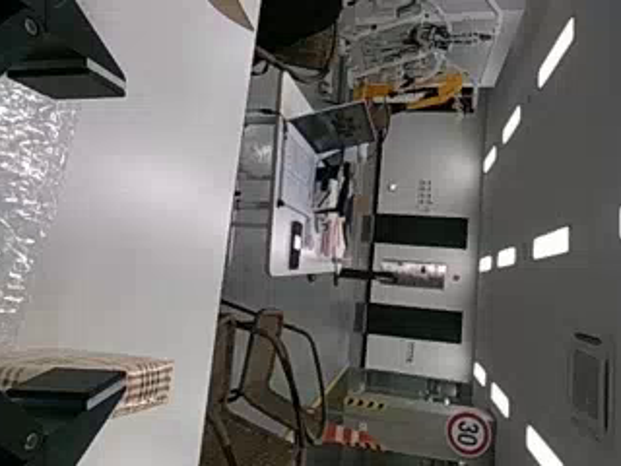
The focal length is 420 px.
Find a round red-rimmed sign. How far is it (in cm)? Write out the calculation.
Location: (466, 426)
Opposite edges: (447, 434), (491, 434)
Apparent size = 491 - 447 = 44 px
Physical size ~ 45.0 cm
Depth = focal length * physical size / apparent size = 420 * 45.0 / 44 = 429.5 cm
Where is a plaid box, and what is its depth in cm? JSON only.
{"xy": [10, 367], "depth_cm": 23.0}
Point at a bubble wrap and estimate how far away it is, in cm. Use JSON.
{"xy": [18, 123], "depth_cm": 26.7}
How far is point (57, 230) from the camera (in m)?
0.339
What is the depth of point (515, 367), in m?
6.138
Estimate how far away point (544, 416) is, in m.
4.777
